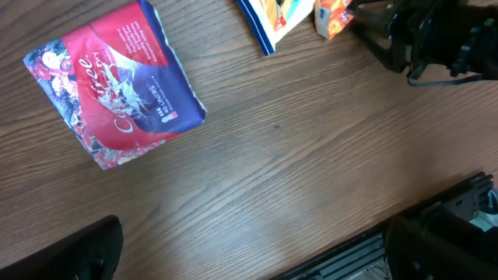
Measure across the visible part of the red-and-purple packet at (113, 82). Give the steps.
Actual size ≈ 12.6 cm
Opposite edges: (85, 25), (147, 151)
Size in the image = √((147 − 85)² + (151 − 25)²) = 140 px
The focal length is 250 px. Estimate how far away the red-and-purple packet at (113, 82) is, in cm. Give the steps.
Distance = focal length × actual size / size in the image = 250 × 12.6 / 140 = 22.5 cm
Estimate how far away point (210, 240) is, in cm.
37.2
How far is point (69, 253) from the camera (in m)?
0.070
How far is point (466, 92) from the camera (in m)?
0.425
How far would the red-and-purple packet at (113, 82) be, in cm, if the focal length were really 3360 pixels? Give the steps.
Distance = focal length × actual size / size in the image = 3360 × 12.6 / 140 = 302.4 cm
